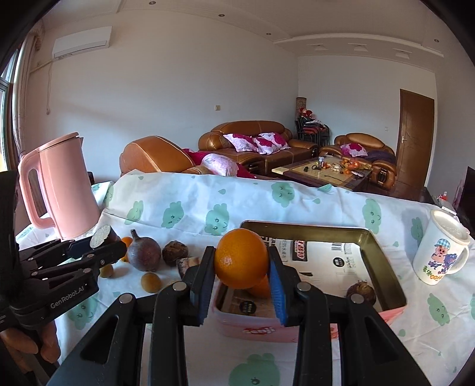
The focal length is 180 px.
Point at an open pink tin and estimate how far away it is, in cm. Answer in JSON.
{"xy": [383, 261], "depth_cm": 17.4}
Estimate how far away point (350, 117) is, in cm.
325.3
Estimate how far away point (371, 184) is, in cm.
254.3
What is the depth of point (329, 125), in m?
3.695
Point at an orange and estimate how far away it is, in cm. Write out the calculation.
Pixel: (240, 258)
Edge pixels: (214, 258), (268, 258)
Apparent size = 268 - 214 = 54 px
Physical size ≈ 3.3 cm
Depth = focal length * physical size / apparent size = 180 * 3.3 / 54 = 11.0 cm
